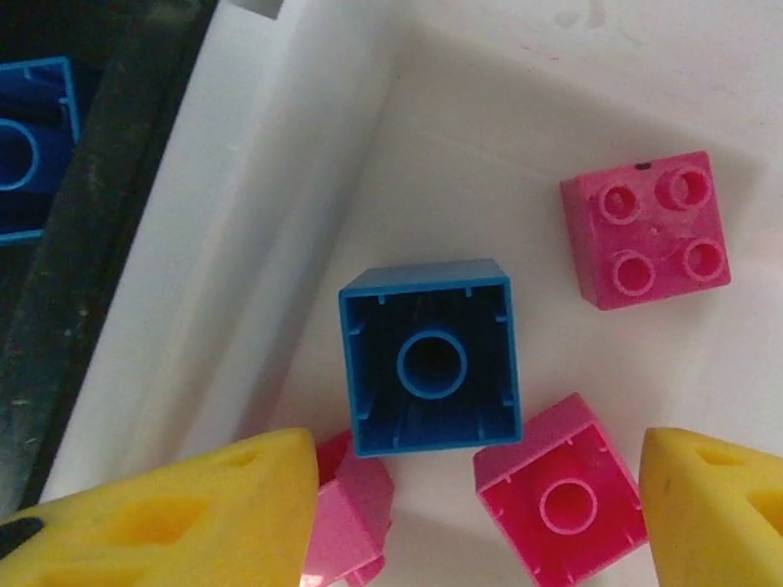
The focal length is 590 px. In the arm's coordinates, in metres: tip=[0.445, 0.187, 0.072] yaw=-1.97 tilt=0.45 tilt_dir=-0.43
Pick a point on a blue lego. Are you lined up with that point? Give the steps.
Blue lego: pixel (45, 92)
Going straight down, the gripper lands at: (477, 424)
Error right in the picture ≈ -0.088 m
Error up in the picture ≈ 0.065 m
Picture right, in the arm's axes = (cos(yaw), sin(yaw)) = (cos(-1.97), sin(-1.97)) = (-0.389, -0.921)
Picture up, in the arm's axes = (-sin(yaw), cos(yaw)) = (0.921, -0.389)
Move = error right × picture right + error up × picture up = -0.088 × (-0.389, -0.921) + 0.065 × (0.921, -0.389) = (0.094, 0.056) m
Target = tip + move = (0.445, 0.187) + (0.094, 0.056) = (0.539, 0.243) m
Distance to move = √(0.094² + 0.056²) = 0.109 m
Lined up (within 0.02 m)? 0.109 ≥ 0.02, so no
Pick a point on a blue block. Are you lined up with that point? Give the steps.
Blue block: pixel (427, 327)
Going straight down, the gripper lands at: (477, 424)
Error right in the picture ≈ -0.011 m
Error up in the picture ≈ 0.017 m
Picture right, in the arm's axes = (cos(yaw), sin(yaw)) = (cos(-1.97), sin(-1.97)) = (-0.389, -0.921)
Picture up, in the arm's axes = (-sin(yaw), cos(yaw)) = (0.921, -0.389)
Move = error right × picture right + error up × picture up = -0.011 × (-0.389, -0.921) + 0.017 × (0.921, -0.389) = (0.020, 0.004) m
Target = tip + move = (0.445, 0.187) + (0.020, 0.004) = (0.465, 0.191) m
Distance to move = √(0.020² + 0.004²) = 0.02040 m
Lined up (within 0.02 m)? 0.02040 ≥ 0.02, so no
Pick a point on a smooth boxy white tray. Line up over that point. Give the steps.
Smooth boxy white tray: pixel (434, 48)
Going straight down, the gripper lands at: (477, 424)
Error right in the picture ≈ -0.011 m
Error up in the picture ≈ 0.082 m
Picture right, in the arm's axes = (cos(yaw), sin(yaw)) = (cos(-1.97), sin(-1.97)) = (-0.389, -0.921)
Picture up, in the arm's axes = (-sin(yaw), cos(yaw)) = (0.921, -0.389)
Move = error right × picture right + error up × picture up = -0.011 × (-0.389, -0.921) + 0.082 × (0.921, -0.389) = (0.080, -0.022) m
Target = tip + move = (0.445, 0.187) + (0.080, -0.022) = (0.525, 0.165) m
Distance to move = √(0.080² + (-0.022)²) = 0.083 m
Already lined up (within 0.02 m)? 0.083 ≥ 0.02, so no
